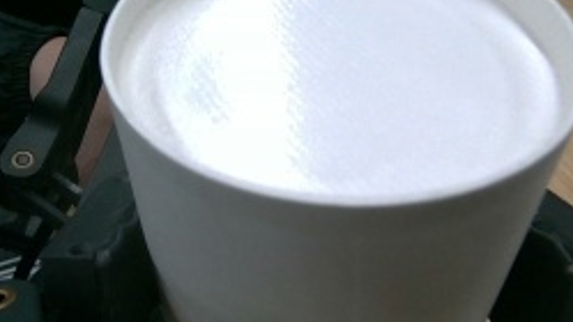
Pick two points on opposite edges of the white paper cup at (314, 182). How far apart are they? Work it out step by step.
Physical span ≈ 4.7 cm
Endpoints: (134, 182), (546, 182)
Span in the image = 546 − 134 = 412 px
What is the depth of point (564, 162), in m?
0.305
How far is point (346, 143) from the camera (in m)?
0.057
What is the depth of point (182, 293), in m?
0.067
